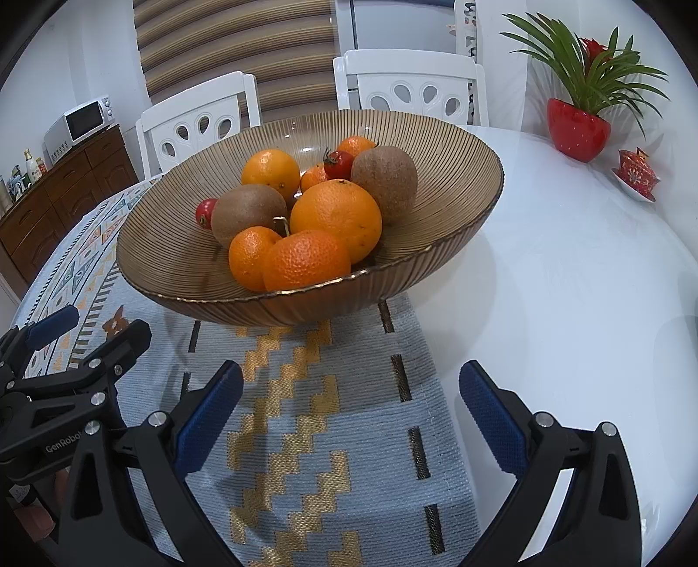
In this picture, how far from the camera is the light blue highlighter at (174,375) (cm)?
Not in this picture.

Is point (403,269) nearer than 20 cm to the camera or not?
Yep.

